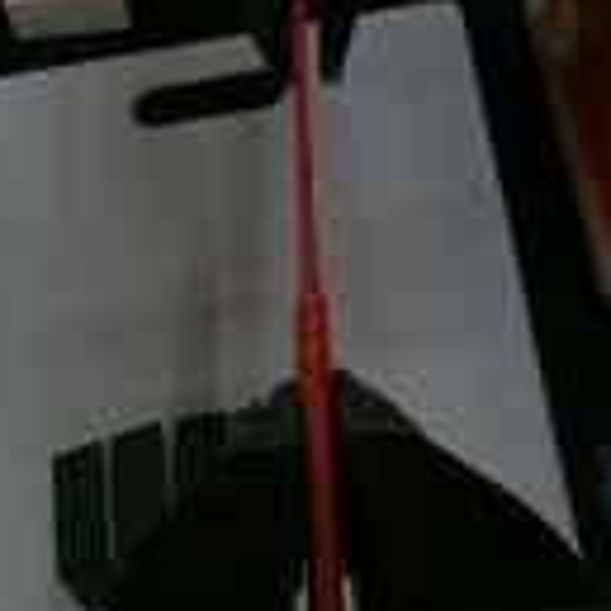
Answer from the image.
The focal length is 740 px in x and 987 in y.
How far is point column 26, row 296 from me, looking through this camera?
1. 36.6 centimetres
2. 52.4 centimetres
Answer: 1
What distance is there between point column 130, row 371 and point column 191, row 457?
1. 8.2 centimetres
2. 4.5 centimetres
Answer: 1
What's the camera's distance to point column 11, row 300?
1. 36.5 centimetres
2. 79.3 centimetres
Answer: 1
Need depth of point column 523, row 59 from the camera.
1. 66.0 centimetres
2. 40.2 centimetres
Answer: 2
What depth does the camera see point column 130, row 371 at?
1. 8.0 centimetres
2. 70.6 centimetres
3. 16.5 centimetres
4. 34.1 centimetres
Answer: 4
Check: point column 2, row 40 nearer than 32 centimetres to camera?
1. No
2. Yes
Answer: 1
